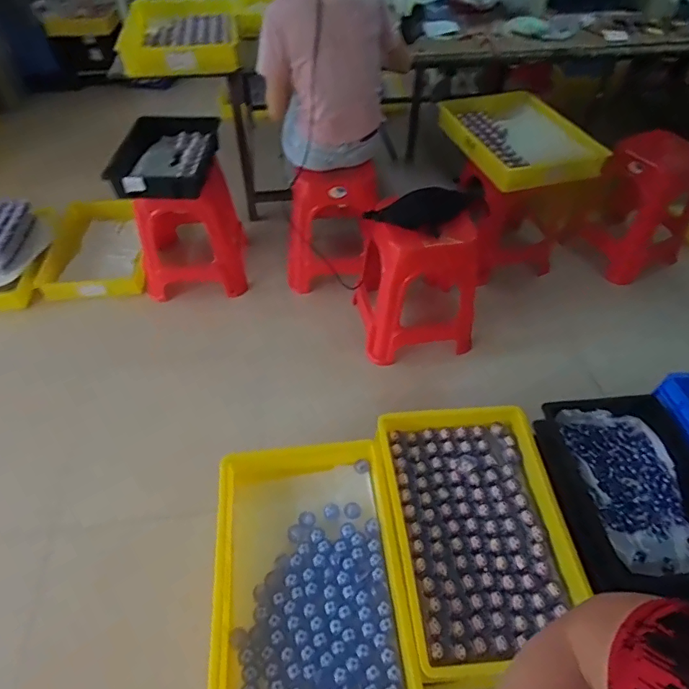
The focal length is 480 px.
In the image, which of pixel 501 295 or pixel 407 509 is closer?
pixel 407 509

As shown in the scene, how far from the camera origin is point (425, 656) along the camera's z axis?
961 millimetres

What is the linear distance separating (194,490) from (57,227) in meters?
1.32

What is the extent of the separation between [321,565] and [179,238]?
1.55 m

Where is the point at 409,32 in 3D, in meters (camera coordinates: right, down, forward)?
(0.272, -1.314, 2.010)

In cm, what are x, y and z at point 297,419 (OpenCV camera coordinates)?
(-19.6, 31.0, 198.5)

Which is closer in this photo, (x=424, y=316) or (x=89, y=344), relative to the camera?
(x=89, y=344)

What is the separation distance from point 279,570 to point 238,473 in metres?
0.26

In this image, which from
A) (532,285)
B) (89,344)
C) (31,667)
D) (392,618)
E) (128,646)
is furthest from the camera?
(532,285)

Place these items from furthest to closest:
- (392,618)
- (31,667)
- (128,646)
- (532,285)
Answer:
(532,285)
(128,646)
(31,667)
(392,618)

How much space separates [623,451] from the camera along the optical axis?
1.24m

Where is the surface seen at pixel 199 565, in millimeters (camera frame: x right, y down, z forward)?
(-528, 803, 1733)

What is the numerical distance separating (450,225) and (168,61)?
118.0 cm

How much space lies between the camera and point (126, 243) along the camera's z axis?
2225 mm

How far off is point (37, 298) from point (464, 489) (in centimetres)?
180.8

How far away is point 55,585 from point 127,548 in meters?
0.23

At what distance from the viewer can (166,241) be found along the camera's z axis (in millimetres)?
2099

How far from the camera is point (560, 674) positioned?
0.33 metres

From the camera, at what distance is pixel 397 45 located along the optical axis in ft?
4.89

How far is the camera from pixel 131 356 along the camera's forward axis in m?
1.90

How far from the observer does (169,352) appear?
76.16 inches

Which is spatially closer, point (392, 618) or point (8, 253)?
point (392, 618)

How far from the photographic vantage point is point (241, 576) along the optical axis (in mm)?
1125
